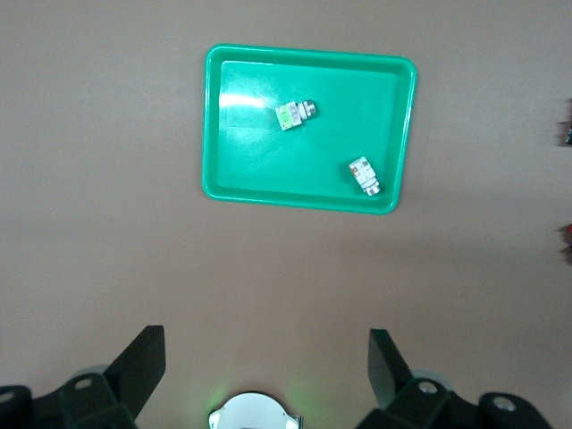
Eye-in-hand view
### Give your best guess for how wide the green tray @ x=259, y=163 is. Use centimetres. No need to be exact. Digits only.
34

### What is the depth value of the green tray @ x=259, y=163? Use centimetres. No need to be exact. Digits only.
61

